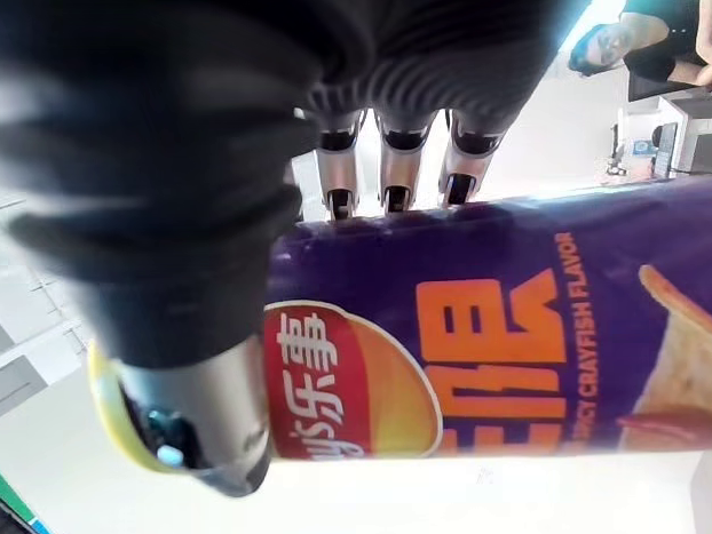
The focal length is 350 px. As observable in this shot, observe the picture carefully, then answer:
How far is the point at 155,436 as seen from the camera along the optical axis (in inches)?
2.65

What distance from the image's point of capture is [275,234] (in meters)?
0.06

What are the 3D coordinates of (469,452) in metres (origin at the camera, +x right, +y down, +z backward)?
(0.029, 0.047, -0.087)

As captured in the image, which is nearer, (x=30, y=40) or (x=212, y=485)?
(x=30, y=40)

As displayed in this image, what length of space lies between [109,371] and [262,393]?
37mm

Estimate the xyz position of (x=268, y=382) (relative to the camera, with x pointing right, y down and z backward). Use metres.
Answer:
(-0.022, 0.029, -0.086)

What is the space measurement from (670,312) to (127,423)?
0.12 m

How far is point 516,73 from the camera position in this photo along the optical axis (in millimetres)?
71

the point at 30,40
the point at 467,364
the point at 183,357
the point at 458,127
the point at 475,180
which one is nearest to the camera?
the point at 30,40

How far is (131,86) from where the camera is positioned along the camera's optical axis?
0.126 feet

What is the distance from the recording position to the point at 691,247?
0.258 feet

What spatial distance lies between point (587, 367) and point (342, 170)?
0.10m

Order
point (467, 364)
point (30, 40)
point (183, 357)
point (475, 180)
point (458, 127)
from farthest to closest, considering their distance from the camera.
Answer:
1. point (475, 180)
2. point (458, 127)
3. point (467, 364)
4. point (183, 357)
5. point (30, 40)

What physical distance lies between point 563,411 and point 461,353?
27 mm

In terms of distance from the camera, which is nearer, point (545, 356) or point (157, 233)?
point (157, 233)

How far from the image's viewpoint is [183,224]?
0.05 m

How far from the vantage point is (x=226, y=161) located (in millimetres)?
48

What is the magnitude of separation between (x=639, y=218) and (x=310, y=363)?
0.09 meters

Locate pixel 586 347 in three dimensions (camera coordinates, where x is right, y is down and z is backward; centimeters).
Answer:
(5.1, 1.8, -7.8)

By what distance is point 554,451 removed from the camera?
0.279 feet

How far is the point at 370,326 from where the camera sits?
8.4 centimetres

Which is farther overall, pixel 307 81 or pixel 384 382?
pixel 384 382

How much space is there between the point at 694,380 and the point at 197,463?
0.359 feet
